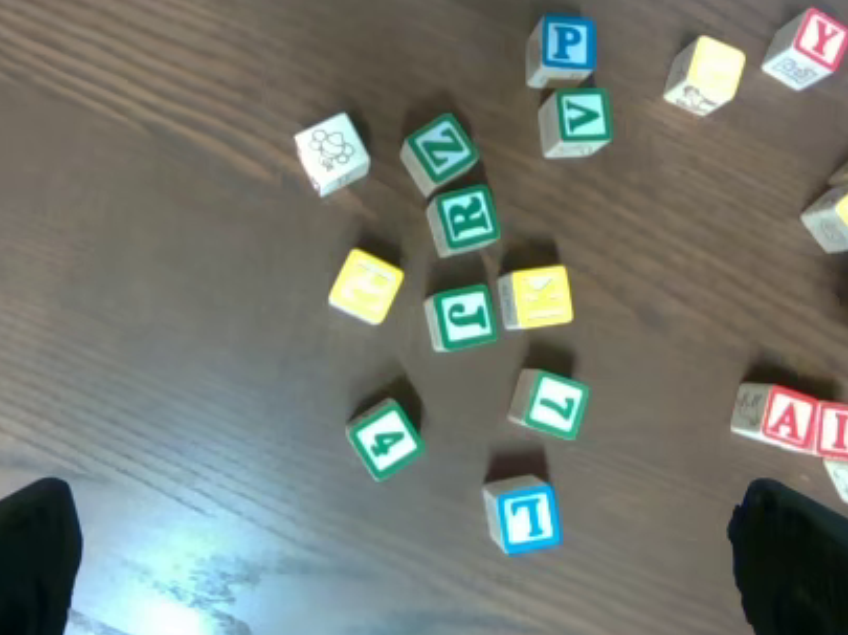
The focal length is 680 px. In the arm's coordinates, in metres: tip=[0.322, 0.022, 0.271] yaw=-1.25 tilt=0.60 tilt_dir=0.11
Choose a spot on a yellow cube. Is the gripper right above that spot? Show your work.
Yellow cube: pixel (369, 279)
Where the gripper would land: (326, 407)
Error right in the picture ~ 0.020 m
Error up in the picture ~ 0.066 m
Picture right, in the arm's axes = (cos(yaw), sin(yaw)) = (cos(-1.25), sin(-1.25)) = (0.315, -0.949)
Picture up, in the arm's axes = (-sin(yaw), cos(yaw)) = (0.949, 0.315)
Move = error right * picture right + error up * picture up = 0.020 * (0.315, -0.949) + 0.066 * (0.949, 0.315) = (0.069, 0.002) m
Goal = tip + move = (0.322, 0.022) + (0.069, 0.002) = (0.391, 0.024) m
Distance to move = sqrt(0.069**2 + 0.002**2) = 0.069 m
Lined up (within 0.02 m)? 0.069 >= 0.02, so no
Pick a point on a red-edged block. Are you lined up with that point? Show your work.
Red-edged block: pixel (844, 418)
Where the gripper would land: (326, 407)
Error right in the picture ~ 0.284 m
Error up in the picture ~ -0.006 m
Picture right, in the arm's axes = (cos(yaw), sin(yaw)) = (cos(-1.25), sin(-1.25)) = (0.315, -0.949)
Picture up, in the arm's axes = (-sin(yaw), cos(yaw)) = (0.949, 0.315)
Move = error right * picture right + error up * picture up = 0.284 * (0.315, -0.949) + (-0.006) * (0.949, 0.315) = (0.084, -0.271) m
Goal = tip + move = (0.322, 0.022) + (0.084, -0.271) = (0.406, -0.249) m
Distance to move = sqrt(0.084**2 + (-0.271)**2) = 0.284 m
Lined up (within 0.02 m)? 0.284 >= 0.02, so no
